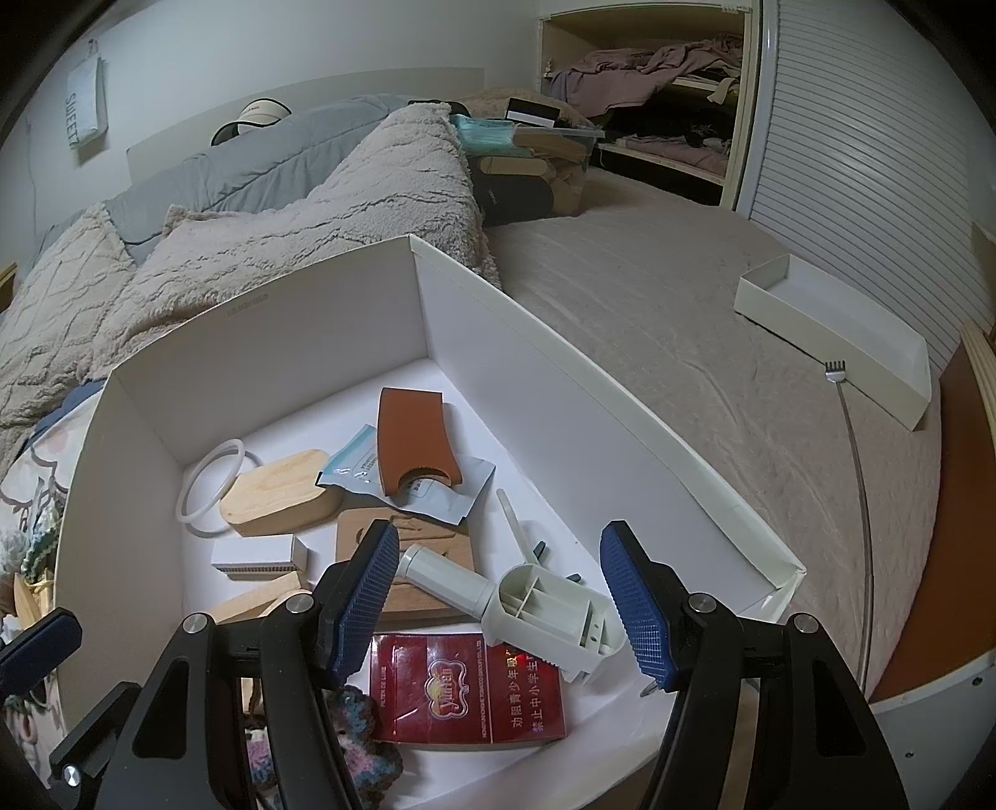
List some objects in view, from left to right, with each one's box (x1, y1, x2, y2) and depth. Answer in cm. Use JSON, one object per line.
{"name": "large white box", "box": [55, 237, 804, 810], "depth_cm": 26.9}
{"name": "wooden block", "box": [208, 571, 310, 624], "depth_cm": 16.7}
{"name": "small white box", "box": [211, 534, 308, 579], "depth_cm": 18.6}
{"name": "wooden block", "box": [219, 449, 344, 536], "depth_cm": 21.2}
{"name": "blue plastic packet", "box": [316, 424, 495, 525], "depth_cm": 21.9}
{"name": "wooden block", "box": [336, 507, 474, 621], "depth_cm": 17.1}
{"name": "red cigarette box", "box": [370, 634, 566, 746], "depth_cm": 14.2}
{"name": "brown leather case", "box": [377, 388, 462, 496], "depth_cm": 23.0}
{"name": "white plastic device", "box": [397, 490, 626, 682], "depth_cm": 15.2}
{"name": "wooden block", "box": [479, 156, 548, 176], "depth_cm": 54.4}

